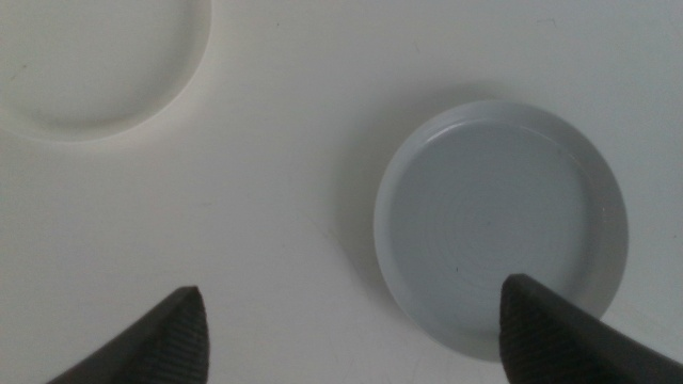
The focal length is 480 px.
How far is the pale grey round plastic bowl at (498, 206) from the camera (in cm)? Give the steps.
Physical span ≈ 18.0 cm
Edges: (382, 273), (613, 175)
Span in pixels = √((613 − 382)² + (273 − 175)²) = 251 px
Distance from the camera = focal length × physical span ÷ span in pixels = 480 × 18.0 ÷ 251 = 34.4 cm
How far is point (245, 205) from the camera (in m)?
0.338
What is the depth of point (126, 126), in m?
0.332
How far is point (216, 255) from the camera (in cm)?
33.2
